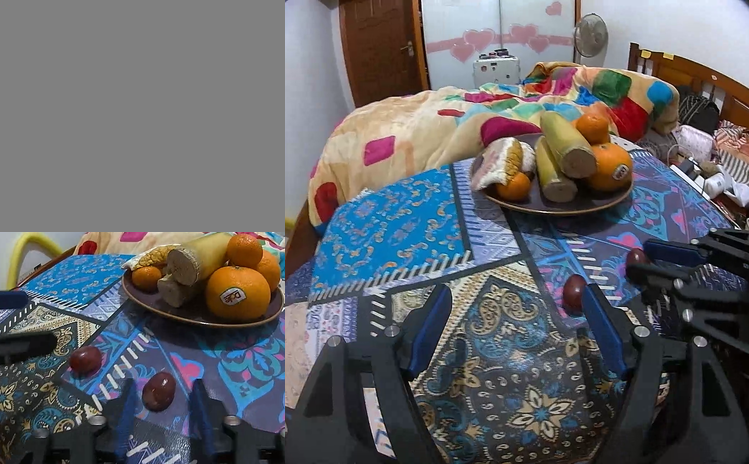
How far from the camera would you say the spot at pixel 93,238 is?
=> About 0.620 meters.
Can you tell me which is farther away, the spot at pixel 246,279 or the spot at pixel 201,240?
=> It's the spot at pixel 201,240.
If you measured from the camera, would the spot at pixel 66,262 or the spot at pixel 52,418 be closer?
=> It's the spot at pixel 52,418.
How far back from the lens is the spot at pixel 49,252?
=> Roughly 1.145 meters from the viewpoint.
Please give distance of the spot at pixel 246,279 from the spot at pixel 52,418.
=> 0.177 meters
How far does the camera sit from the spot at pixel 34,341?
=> The spot at pixel 34,341 sits about 0.102 meters away.
